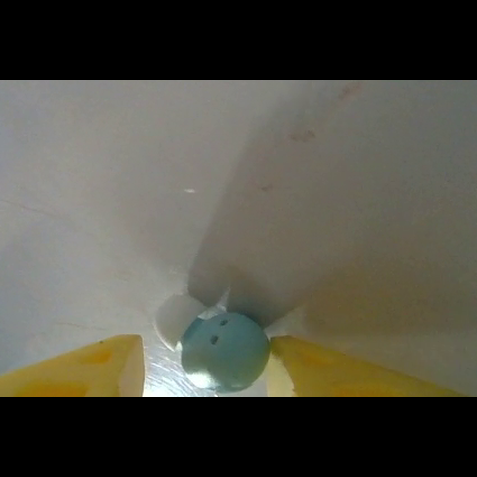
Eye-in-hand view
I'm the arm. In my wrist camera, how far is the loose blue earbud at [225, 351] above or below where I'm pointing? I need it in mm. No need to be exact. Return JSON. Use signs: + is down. {"down_mm": -7}
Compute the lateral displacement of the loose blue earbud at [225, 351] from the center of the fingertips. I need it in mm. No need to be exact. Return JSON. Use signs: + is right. {"right_mm": 4}
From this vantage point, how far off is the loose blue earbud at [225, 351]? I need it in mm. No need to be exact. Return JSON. {"answer_mm": 85}
